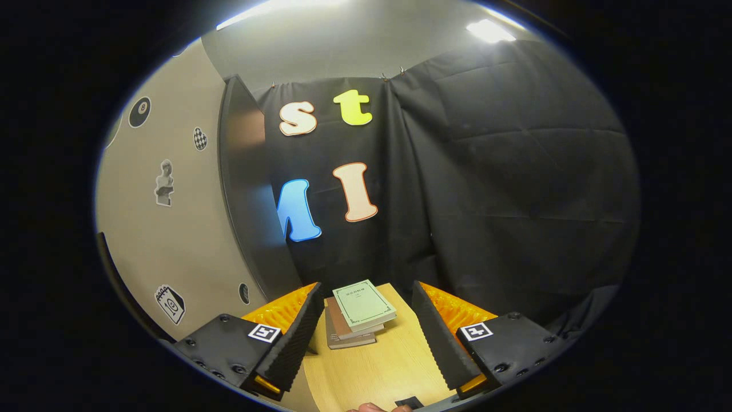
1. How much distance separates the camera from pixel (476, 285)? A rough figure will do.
27 in
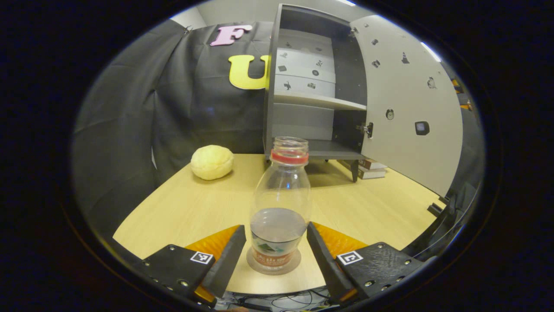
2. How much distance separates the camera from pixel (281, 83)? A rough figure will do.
24 in
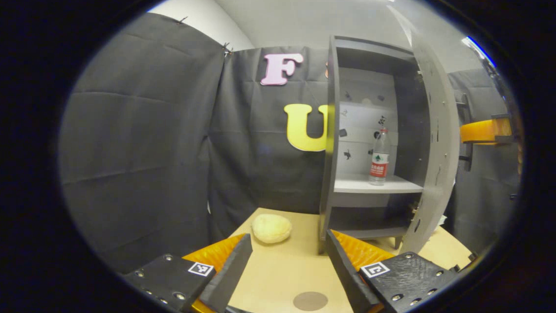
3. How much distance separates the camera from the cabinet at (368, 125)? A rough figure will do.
26 in
